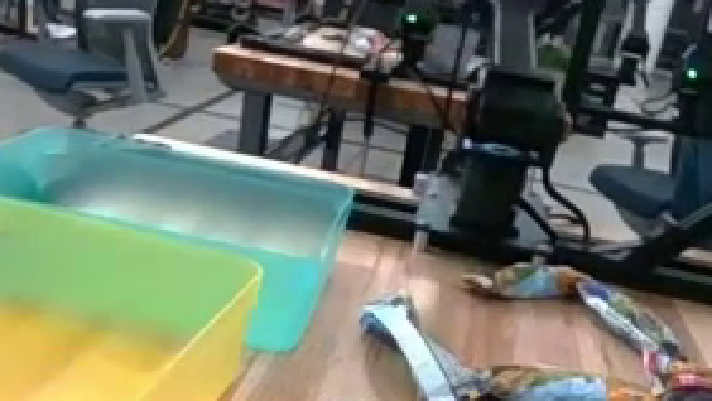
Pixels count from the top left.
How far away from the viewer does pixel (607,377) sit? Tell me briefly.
Close to 0.501m.
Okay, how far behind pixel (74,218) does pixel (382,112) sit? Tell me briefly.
1.362m farther.
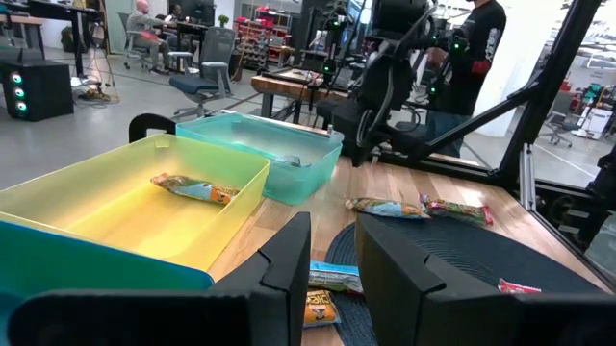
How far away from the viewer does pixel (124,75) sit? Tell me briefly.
Close to 5.028m.
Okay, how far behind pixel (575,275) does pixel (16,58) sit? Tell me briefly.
2.433m farther.
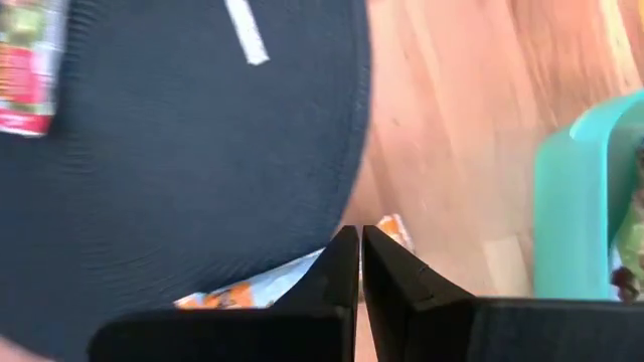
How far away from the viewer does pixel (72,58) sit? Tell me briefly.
Close to 0.206m.
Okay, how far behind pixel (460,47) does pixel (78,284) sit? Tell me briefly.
0.050m farther.
